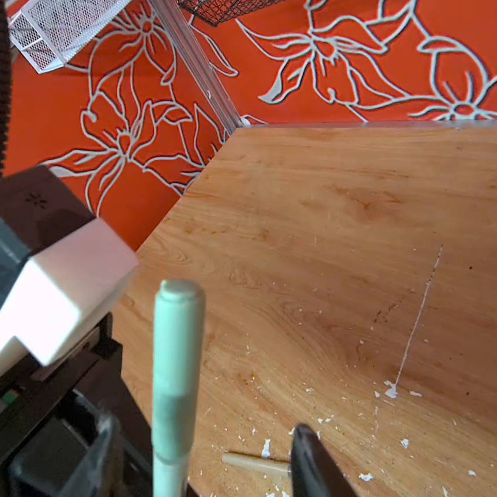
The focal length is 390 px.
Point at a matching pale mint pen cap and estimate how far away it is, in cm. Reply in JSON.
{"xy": [170, 478], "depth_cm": 12.2}
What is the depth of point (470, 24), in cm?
48.2
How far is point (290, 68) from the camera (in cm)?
72.6
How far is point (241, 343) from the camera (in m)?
0.52
